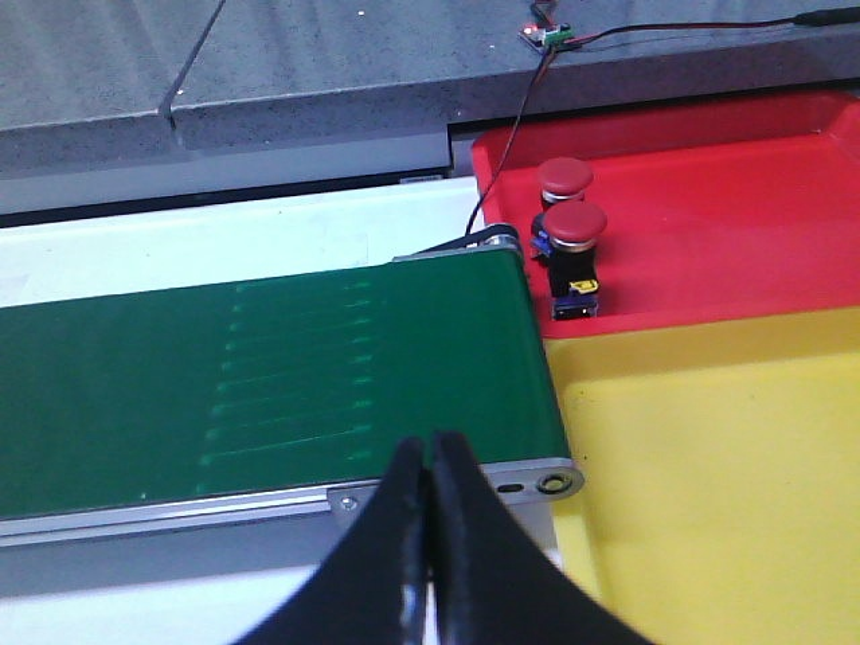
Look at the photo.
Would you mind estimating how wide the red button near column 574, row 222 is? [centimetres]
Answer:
I'd put it at 3.7 cm.
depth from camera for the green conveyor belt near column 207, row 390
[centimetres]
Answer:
I'd say 34.2 cm.
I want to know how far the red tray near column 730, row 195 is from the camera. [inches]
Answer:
Looks like 20.8 in.
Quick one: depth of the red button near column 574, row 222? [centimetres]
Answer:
Looks like 40.0 cm.
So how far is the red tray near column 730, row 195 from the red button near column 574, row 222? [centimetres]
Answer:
Around 20.2 cm, point to point.
